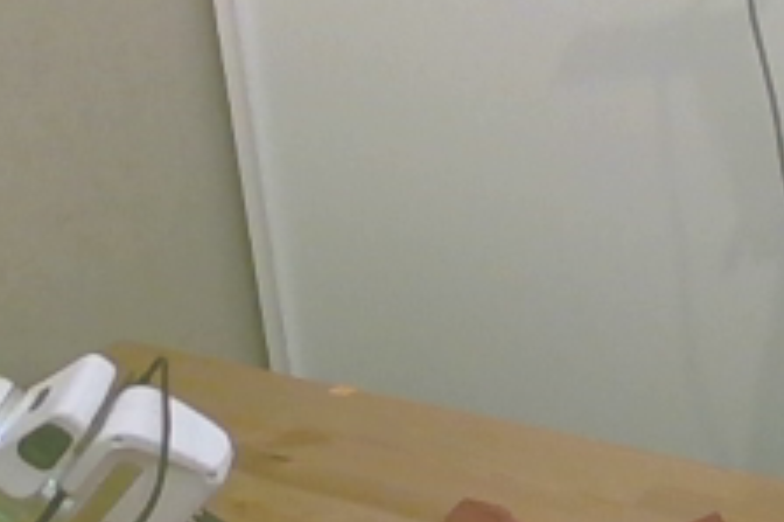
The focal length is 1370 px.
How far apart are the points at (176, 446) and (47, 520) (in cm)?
9.3
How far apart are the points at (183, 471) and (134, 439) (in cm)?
3.4
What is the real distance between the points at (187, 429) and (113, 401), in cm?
4.5
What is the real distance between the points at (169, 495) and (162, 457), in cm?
2.8
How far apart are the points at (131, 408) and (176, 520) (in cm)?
7.7
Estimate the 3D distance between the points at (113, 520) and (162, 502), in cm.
3.4
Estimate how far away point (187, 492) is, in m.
0.780
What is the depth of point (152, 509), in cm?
78.9
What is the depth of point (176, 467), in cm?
77.4
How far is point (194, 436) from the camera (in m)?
0.779
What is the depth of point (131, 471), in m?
0.780
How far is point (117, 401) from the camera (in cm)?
78.1
